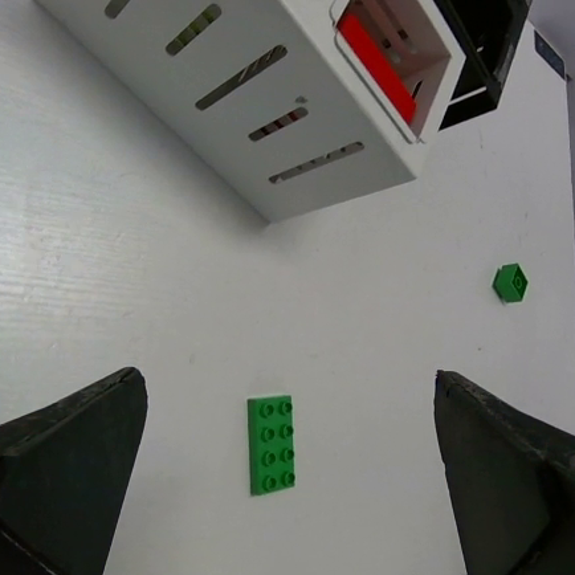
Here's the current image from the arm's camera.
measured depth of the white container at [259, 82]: 0.26m
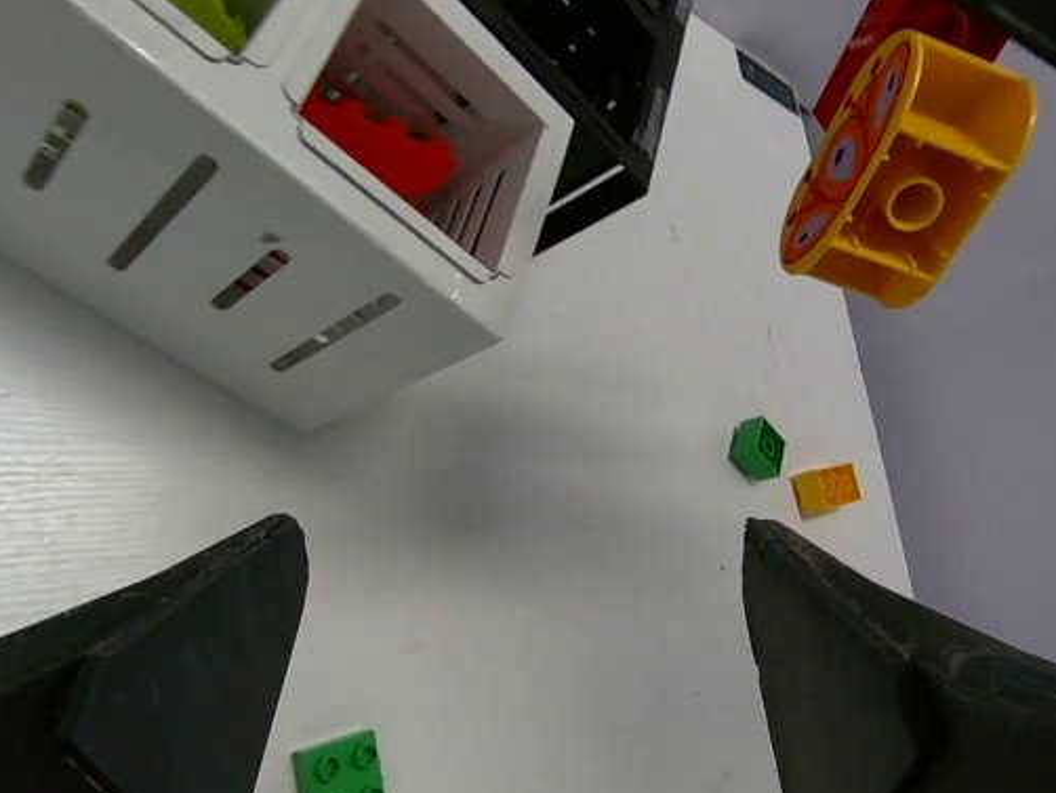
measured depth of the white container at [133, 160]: 0.22m
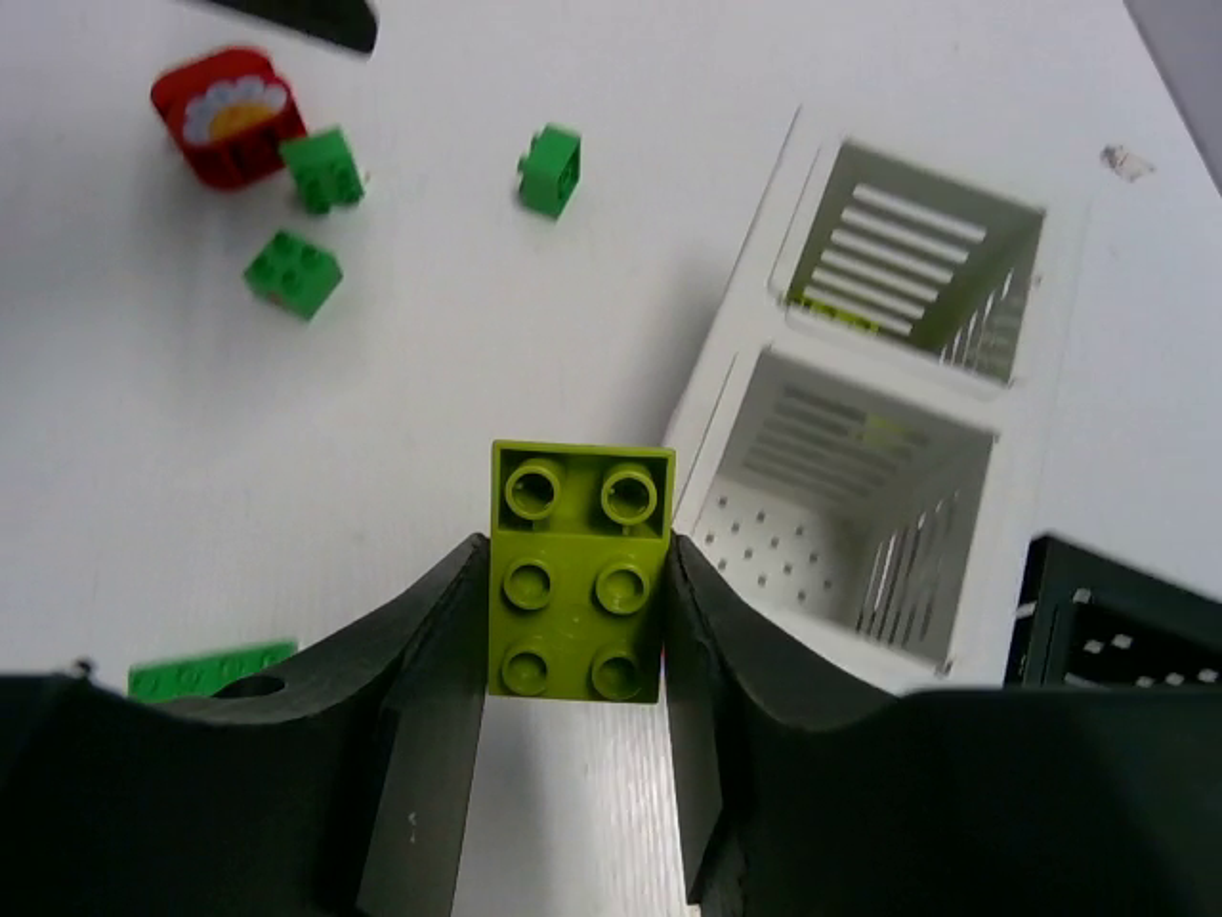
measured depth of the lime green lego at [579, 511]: 0.14m
